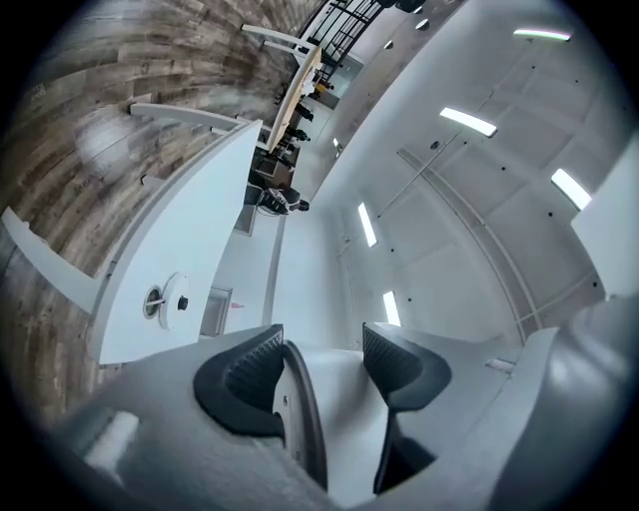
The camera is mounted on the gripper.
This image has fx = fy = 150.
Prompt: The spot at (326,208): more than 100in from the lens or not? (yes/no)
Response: Yes

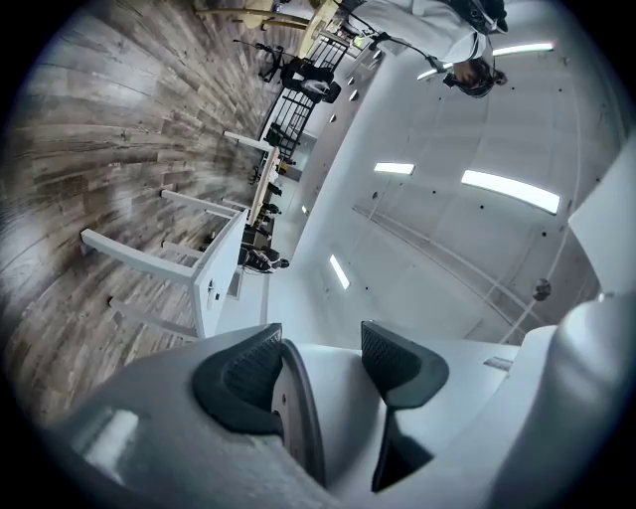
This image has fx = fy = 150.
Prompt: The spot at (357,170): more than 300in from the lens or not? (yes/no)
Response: No

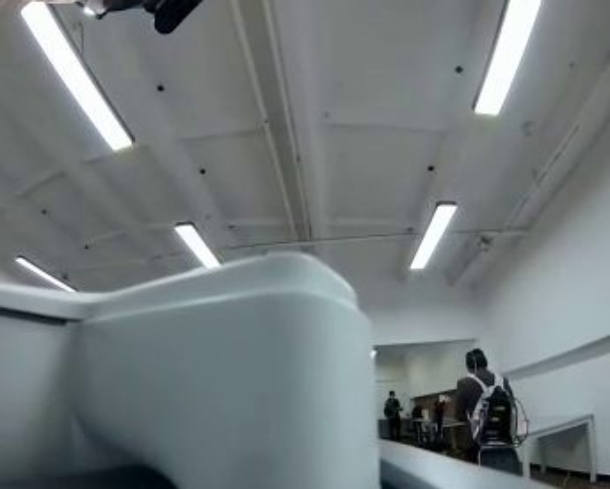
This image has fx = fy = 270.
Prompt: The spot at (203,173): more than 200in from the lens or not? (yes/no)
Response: No

